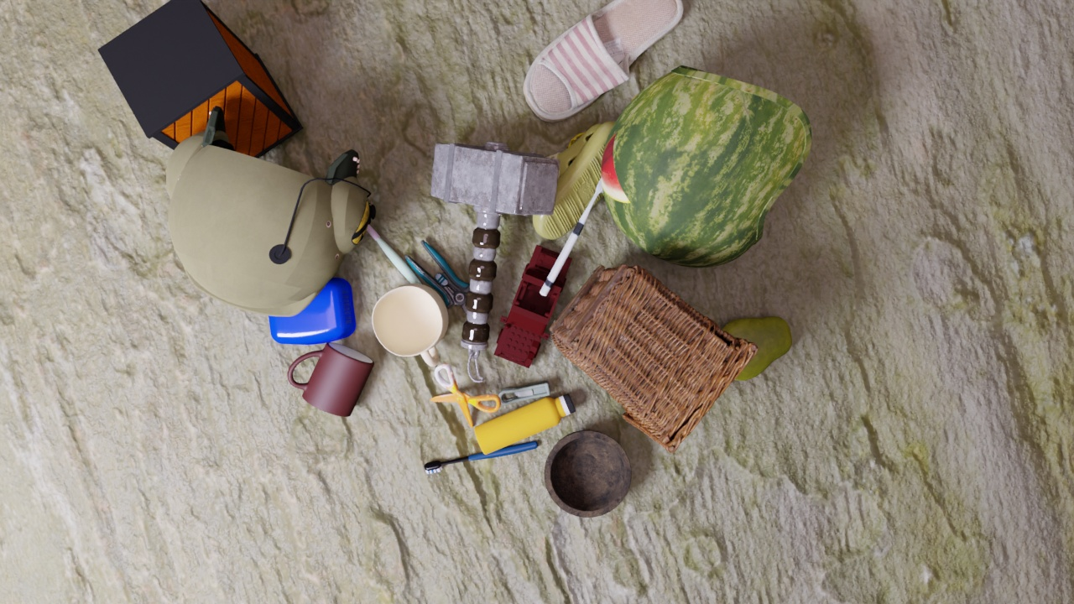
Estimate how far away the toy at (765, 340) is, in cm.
109.3
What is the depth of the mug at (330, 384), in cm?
107.8
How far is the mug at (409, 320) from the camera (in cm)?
107.0
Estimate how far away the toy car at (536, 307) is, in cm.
108.7
